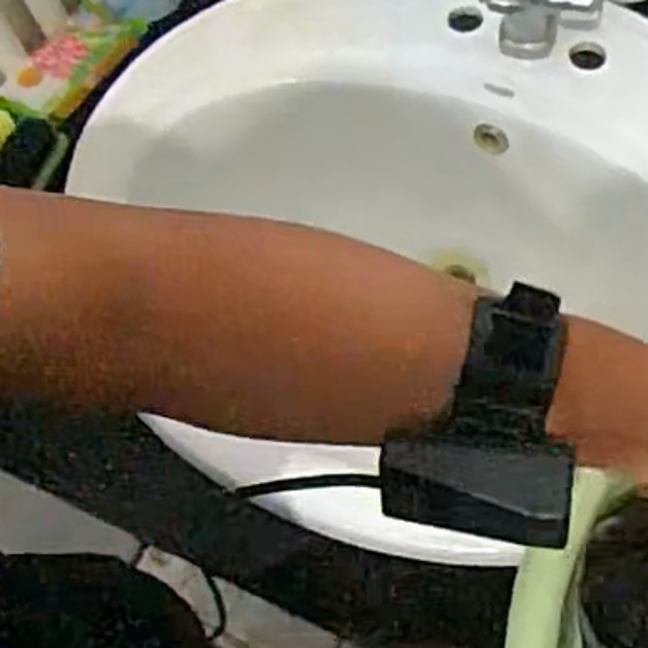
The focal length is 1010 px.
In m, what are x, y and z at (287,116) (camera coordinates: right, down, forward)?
(-0.029, -0.162, 0.783)

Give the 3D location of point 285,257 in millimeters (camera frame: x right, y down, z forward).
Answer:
(-14, -26, 388)

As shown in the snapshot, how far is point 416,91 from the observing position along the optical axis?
765 mm

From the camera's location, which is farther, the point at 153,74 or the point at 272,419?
the point at 153,74

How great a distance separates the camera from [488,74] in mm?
752

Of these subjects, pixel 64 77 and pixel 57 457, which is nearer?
pixel 57 457

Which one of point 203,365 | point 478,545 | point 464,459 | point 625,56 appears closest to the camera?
point 464,459

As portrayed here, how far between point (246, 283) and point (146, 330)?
4.3cm

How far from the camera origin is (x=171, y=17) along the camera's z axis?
0.814m

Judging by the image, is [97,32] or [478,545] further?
[97,32]

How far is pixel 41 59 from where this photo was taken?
2.622 ft

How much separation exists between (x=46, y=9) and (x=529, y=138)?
1.293ft

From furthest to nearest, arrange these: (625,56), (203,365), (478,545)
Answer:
(625,56) → (478,545) → (203,365)

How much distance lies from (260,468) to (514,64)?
0.357 metres

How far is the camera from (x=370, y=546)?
2.040 feet

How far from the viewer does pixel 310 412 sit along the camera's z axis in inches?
16.16

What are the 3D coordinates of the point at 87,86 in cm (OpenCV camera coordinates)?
(-18.3, -18.6, 79.8)

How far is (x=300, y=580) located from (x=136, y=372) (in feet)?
0.871

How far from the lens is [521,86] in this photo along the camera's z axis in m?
0.747

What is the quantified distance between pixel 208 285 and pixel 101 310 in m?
0.041

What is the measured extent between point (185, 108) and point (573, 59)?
303 mm

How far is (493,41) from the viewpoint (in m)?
0.752

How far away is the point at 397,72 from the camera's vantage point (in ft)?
2.515
